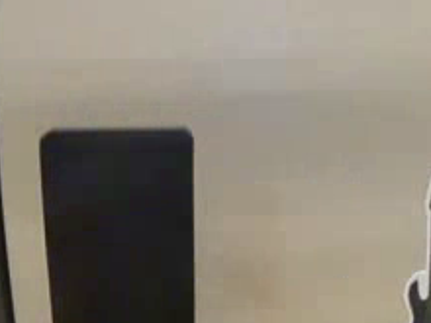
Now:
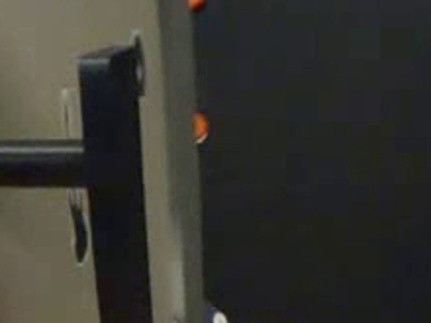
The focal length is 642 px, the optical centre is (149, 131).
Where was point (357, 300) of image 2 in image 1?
out of view
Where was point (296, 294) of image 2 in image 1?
out of view
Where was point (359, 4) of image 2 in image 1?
out of view
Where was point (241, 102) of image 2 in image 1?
out of view
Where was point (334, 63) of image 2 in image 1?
out of view
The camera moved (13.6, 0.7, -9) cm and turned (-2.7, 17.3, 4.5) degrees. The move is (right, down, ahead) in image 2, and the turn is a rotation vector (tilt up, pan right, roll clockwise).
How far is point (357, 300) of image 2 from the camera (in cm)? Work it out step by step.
Same point in image 1: out of view, so can't triangulate
Estimated depth ≈ 113.4 cm
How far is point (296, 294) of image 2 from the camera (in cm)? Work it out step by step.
Same point in image 1: out of view, so can't triangulate
Estimated depth ≈ 110.5 cm
